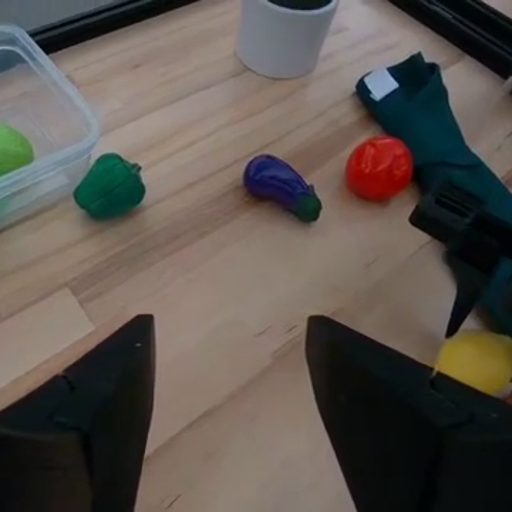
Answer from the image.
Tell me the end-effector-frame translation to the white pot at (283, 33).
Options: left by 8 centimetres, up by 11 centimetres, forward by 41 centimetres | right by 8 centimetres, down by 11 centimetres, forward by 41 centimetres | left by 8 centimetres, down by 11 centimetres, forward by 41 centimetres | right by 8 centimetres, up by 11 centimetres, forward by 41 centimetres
right by 8 centimetres, up by 11 centimetres, forward by 41 centimetres
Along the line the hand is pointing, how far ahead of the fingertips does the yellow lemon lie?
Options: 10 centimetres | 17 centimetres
17 centimetres
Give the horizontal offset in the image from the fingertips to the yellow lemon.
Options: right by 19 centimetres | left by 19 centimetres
right by 19 centimetres
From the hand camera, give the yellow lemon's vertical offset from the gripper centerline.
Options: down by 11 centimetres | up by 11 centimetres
down by 11 centimetres
